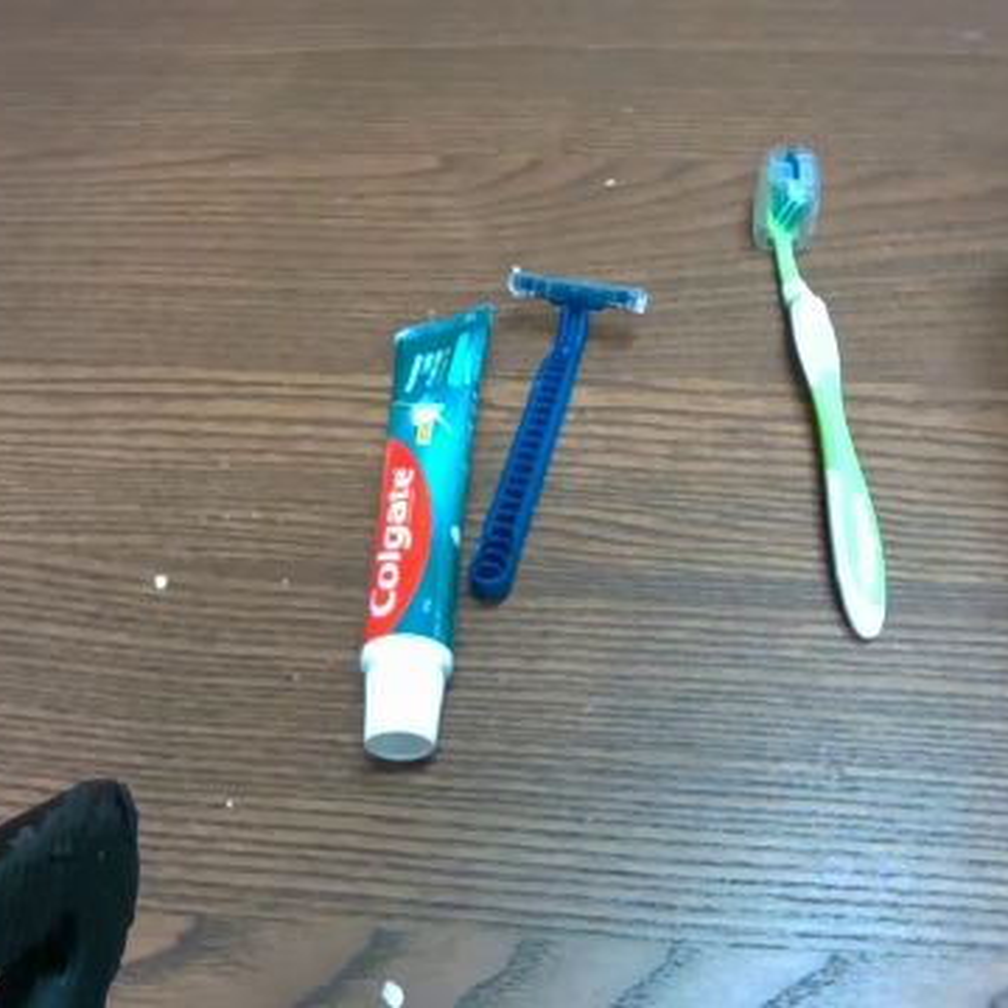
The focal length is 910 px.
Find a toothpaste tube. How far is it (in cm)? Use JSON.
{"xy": [441, 348], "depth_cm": 26.8}
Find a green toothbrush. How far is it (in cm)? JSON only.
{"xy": [785, 222], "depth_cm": 31.0}
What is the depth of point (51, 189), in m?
0.34
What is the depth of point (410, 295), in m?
0.30
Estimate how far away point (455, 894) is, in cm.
19.1
